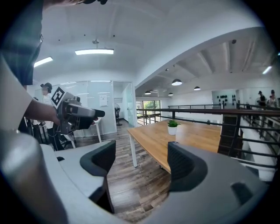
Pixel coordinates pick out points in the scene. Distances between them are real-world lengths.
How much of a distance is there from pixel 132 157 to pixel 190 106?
688.2cm

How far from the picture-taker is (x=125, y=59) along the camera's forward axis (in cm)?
282.1

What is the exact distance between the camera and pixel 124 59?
277.6cm

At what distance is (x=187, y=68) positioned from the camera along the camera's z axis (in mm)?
3488

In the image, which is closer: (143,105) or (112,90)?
(112,90)

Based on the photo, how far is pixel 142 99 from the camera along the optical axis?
6234 mm

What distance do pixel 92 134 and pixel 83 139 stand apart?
462 mm

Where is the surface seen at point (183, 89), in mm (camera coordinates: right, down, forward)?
(4213, -2121, 5843)

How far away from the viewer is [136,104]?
331.1 cm

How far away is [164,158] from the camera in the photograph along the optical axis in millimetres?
363

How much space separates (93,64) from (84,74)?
1.935ft

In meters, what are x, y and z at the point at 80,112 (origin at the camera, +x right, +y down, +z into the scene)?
(-0.177, 0.004, 0.152)

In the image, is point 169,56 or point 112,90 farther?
point 112,90

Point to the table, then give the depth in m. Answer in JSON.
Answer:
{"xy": [183, 140], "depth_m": 0.531}

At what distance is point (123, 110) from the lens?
17.775 ft

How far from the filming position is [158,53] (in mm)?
1573

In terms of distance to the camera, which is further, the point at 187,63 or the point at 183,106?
the point at 183,106

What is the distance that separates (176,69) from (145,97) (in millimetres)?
3508
